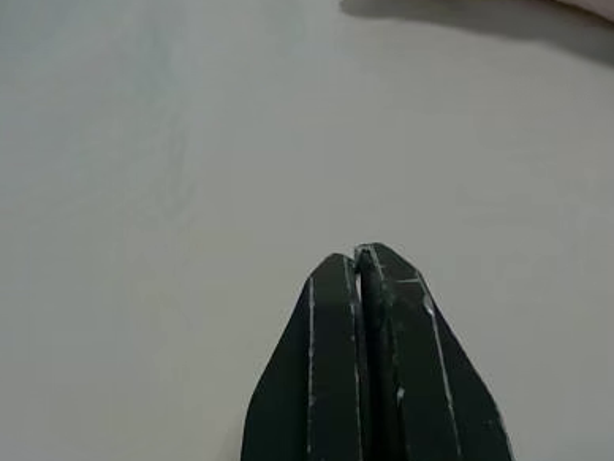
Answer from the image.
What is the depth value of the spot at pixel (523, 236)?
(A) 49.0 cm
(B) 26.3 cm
(B)
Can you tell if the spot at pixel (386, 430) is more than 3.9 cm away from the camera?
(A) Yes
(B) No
(A)
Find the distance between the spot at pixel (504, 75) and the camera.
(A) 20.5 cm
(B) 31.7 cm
(B)
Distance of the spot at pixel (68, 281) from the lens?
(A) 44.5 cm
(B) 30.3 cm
(B)
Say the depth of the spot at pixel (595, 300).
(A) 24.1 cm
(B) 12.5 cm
(A)
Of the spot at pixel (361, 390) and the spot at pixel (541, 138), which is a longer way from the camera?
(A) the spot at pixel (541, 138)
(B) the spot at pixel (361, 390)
(A)
